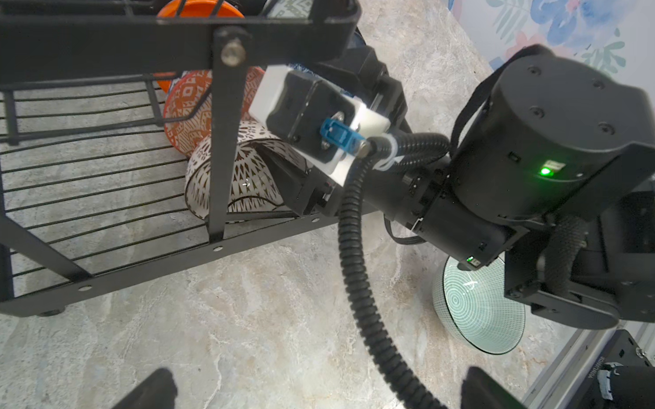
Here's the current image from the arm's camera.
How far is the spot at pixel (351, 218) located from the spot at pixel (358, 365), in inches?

~10.3 in

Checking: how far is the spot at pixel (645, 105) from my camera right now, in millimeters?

~131 mm

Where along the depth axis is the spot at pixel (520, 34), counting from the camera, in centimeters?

~63.9 cm

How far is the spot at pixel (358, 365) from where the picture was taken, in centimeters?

~31.3 cm

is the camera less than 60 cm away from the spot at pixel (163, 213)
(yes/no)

yes

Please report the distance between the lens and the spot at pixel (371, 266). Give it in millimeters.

~365 mm

